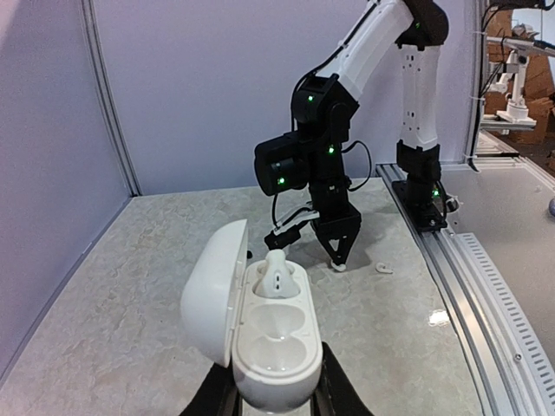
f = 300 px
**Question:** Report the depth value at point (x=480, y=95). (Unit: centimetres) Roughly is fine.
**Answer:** 63 cm

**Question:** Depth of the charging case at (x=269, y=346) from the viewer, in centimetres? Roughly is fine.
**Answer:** 7 cm

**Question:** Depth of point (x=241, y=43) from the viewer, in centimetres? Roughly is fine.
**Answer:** 65 cm

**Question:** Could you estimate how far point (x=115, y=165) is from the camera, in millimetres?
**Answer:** 787 mm

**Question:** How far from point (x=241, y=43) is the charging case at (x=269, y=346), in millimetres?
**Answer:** 721 mm

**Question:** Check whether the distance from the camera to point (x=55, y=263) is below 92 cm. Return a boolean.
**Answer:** true

